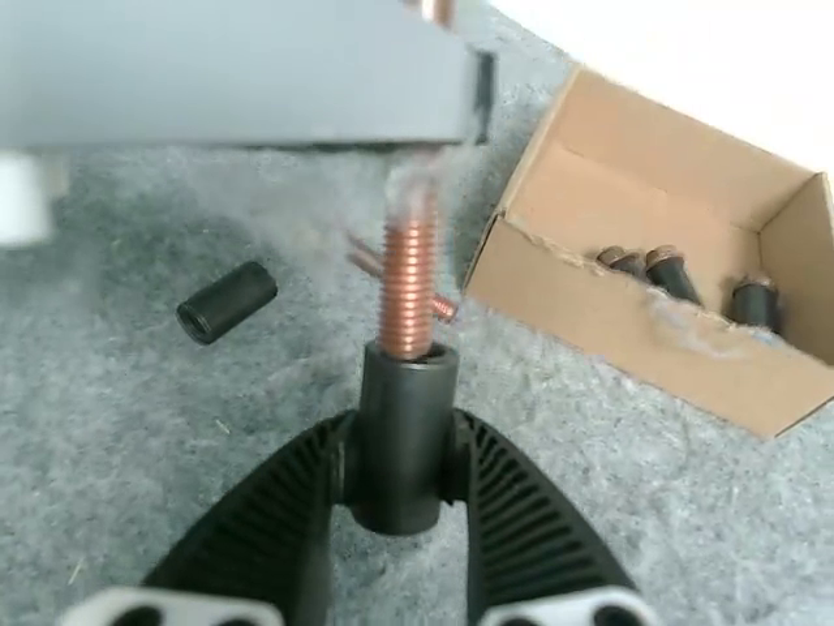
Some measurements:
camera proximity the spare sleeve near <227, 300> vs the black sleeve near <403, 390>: black sleeve
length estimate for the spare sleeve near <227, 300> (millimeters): 37
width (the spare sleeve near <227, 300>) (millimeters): 18
